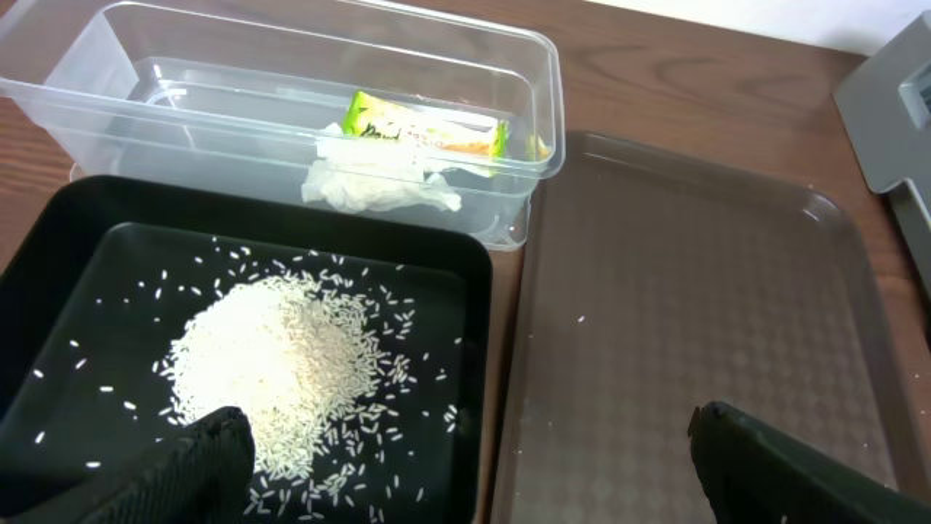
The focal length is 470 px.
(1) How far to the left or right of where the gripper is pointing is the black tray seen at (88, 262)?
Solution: 248 mm left
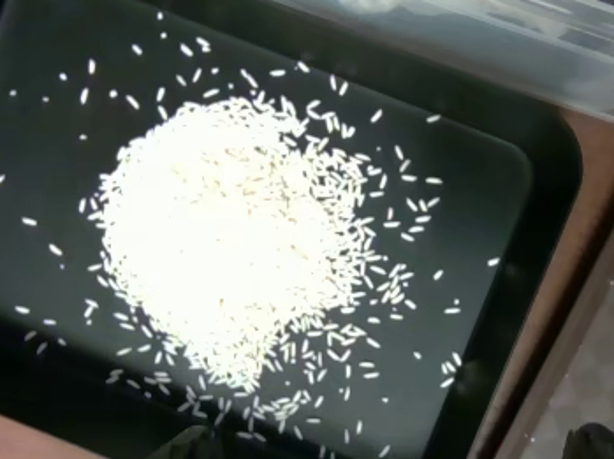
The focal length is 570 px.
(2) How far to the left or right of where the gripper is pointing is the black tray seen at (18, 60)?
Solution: 167 mm left
